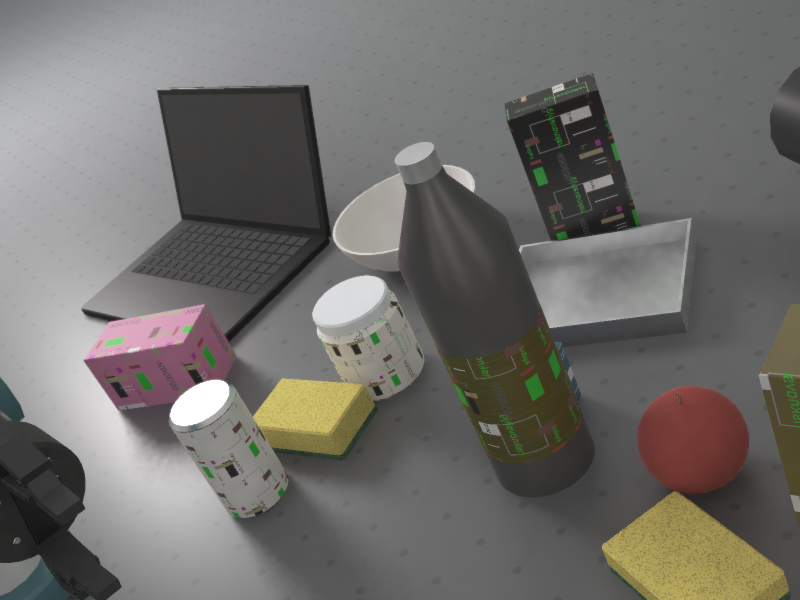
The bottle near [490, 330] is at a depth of 81.6 cm.
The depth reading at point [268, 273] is 136.7 cm.
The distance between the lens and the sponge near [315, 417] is 105.3 cm.
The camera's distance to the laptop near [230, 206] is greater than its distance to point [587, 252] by 34.9 cm.
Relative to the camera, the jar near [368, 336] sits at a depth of 104.7 cm.
